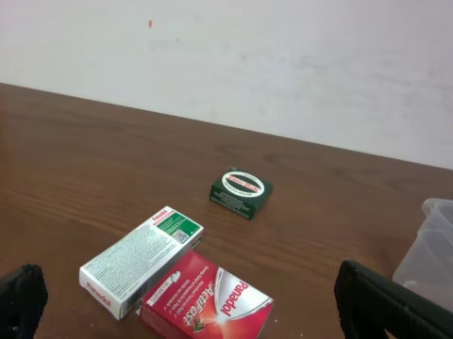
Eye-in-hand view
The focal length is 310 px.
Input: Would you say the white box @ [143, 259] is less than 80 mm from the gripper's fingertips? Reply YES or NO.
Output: NO.
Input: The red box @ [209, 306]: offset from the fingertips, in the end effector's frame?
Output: 21 mm to the right, 130 mm down and 98 mm forward.
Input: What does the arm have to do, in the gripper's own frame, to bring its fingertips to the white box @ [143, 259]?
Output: 35 mm to the left, 122 mm down and 142 mm forward.
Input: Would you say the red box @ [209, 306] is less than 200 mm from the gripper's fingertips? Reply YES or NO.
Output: YES.
